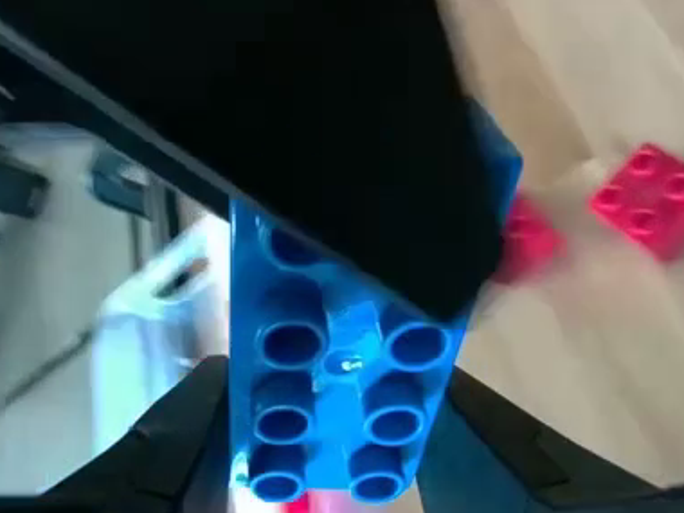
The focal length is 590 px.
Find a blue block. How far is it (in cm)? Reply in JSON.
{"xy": [339, 360], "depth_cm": 8.1}
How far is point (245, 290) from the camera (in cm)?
7.3
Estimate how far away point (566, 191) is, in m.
0.26
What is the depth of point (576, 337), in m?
0.24
